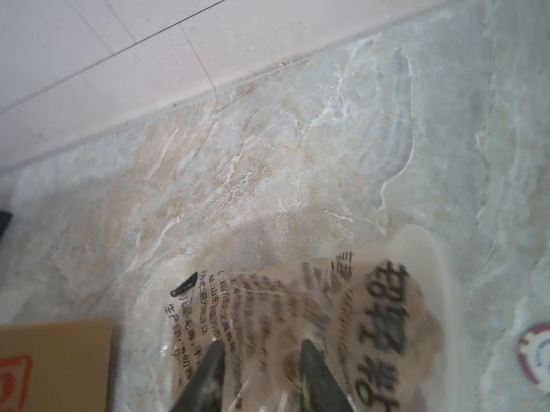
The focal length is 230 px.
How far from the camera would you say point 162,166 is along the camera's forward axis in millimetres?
302

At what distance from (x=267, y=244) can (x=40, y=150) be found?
490 millimetres

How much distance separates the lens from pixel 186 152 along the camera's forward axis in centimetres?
29.9

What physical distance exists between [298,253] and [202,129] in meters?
0.20

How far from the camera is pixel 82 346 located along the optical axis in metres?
0.19

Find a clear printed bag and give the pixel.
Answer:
[296,299]

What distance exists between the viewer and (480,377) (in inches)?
6.18

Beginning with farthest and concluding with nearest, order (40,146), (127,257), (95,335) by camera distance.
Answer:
1. (40,146)
2. (127,257)
3. (95,335)

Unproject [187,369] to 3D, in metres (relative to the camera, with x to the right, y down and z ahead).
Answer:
(-0.049, 0.085, 0.119)

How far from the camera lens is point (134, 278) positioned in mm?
251

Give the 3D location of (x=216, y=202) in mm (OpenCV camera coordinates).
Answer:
(-69, -3, 260)

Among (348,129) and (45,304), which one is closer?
(348,129)

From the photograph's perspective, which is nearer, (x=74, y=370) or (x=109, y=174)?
(x=74, y=370)

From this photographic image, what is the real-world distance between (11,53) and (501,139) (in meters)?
0.53

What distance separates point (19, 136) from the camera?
38.1cm

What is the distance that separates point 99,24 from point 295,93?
9.29 inches

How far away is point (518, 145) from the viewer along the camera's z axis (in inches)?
8.03

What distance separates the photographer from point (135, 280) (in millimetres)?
250
